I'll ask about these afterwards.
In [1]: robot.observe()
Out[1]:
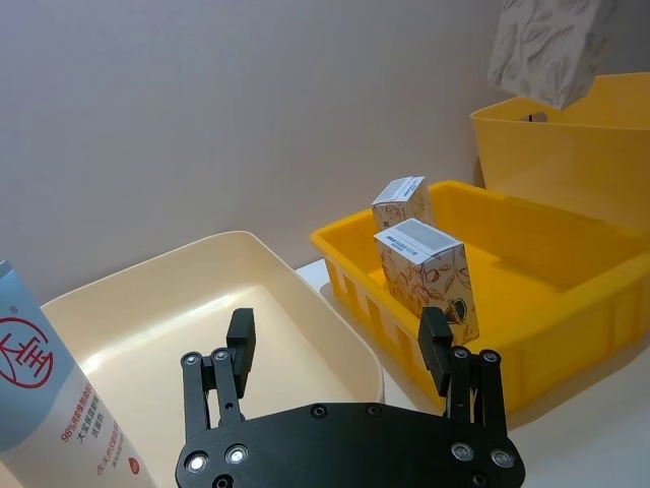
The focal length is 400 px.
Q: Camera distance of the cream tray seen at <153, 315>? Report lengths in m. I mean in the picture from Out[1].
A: 0.450
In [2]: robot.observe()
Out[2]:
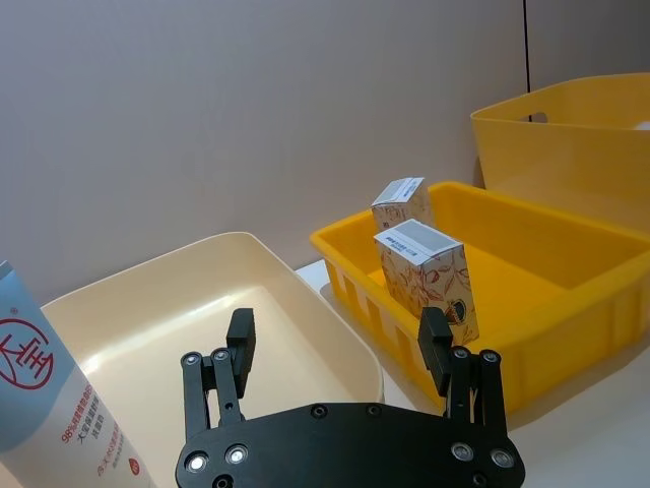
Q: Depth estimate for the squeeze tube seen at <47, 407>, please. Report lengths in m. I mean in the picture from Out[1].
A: 0.191
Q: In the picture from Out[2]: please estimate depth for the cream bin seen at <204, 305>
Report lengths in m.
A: 0.466
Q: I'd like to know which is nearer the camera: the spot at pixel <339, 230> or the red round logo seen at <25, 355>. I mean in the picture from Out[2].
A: red round logo seen at <25, 355>
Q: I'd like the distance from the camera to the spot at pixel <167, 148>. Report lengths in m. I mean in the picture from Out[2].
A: 0.418
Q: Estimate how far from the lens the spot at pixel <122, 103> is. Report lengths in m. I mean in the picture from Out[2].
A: 0.390
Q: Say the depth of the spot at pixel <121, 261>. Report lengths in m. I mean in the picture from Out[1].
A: 0.439
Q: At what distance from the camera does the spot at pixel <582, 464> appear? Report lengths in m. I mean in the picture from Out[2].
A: 0.218
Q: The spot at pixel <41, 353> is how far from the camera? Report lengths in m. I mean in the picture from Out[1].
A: 0.204
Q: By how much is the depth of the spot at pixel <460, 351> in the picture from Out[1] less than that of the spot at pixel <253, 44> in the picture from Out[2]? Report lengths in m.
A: 0.256
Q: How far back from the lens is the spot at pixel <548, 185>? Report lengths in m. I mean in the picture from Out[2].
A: 0.433
